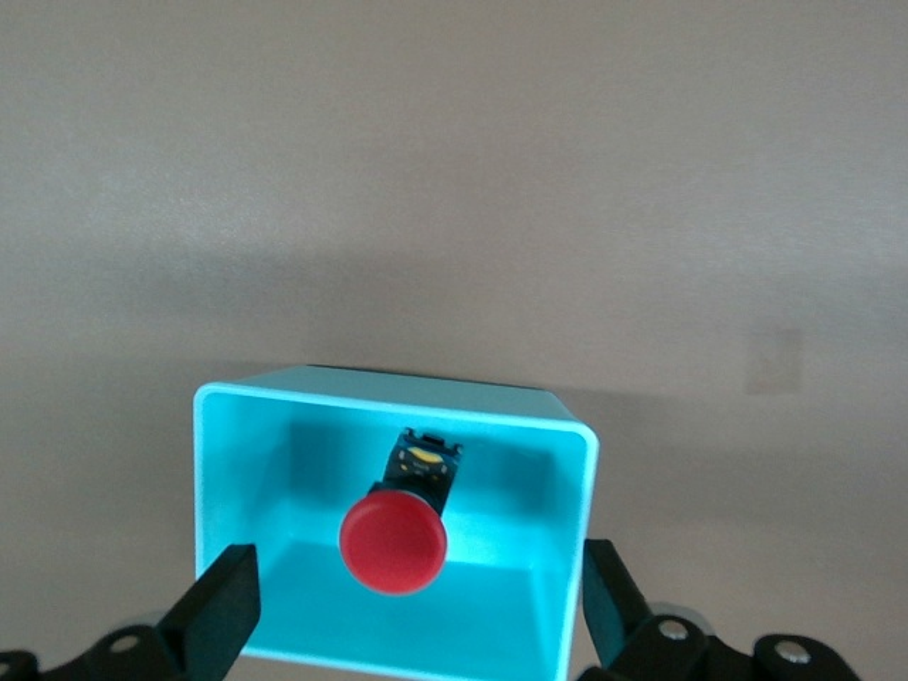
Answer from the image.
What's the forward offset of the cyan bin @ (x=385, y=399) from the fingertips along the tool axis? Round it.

roughly 0.04 m

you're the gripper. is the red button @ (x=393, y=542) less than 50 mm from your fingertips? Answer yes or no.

yes

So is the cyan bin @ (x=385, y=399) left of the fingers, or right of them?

left

